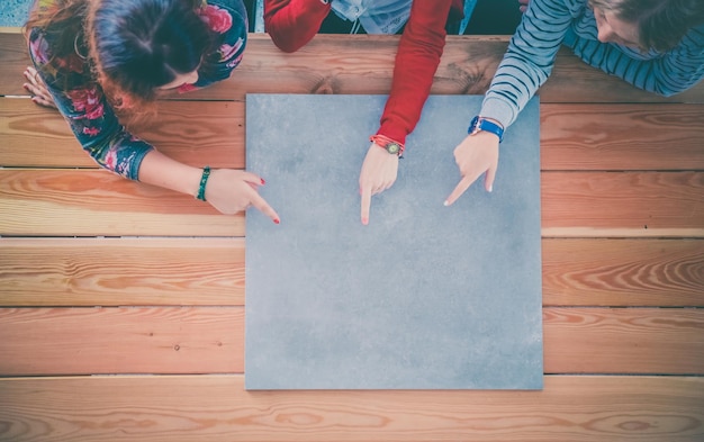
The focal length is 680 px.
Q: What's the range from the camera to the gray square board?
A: 1.37 m.
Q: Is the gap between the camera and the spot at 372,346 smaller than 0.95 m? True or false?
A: False.
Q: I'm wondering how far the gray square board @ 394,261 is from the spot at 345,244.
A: 0.10 m.
